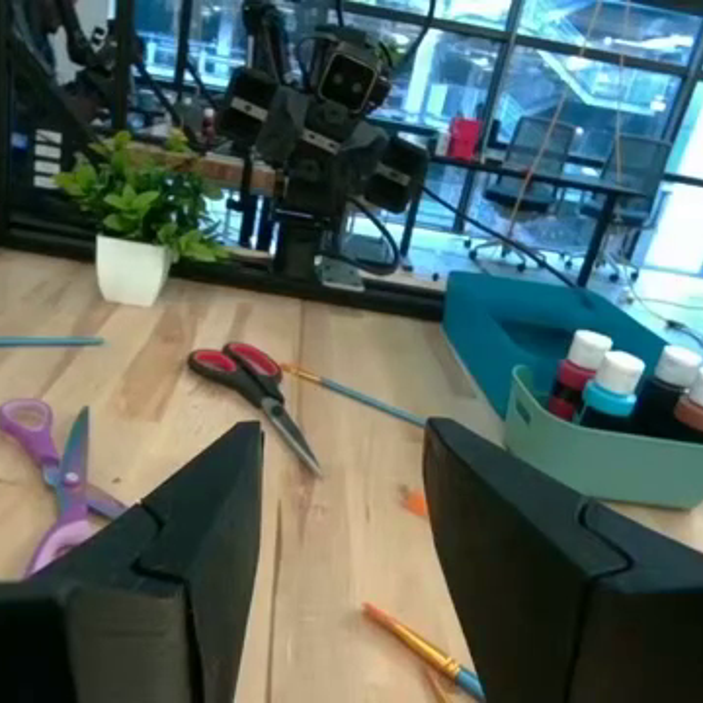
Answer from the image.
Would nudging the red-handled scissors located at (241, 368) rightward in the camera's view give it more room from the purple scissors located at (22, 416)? Yes.
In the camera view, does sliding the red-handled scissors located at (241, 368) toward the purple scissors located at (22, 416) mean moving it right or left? Left.
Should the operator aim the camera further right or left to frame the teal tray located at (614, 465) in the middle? Right.
